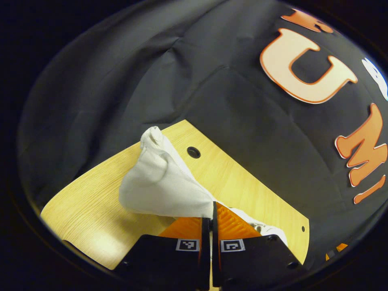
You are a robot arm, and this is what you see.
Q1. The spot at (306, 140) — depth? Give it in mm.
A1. 345

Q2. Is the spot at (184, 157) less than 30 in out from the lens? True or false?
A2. True.

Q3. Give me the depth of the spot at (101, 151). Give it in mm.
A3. 458

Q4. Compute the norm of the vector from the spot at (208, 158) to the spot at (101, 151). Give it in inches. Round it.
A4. 19

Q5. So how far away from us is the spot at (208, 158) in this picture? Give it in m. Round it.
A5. 0.52

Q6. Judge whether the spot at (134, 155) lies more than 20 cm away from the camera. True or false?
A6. True.

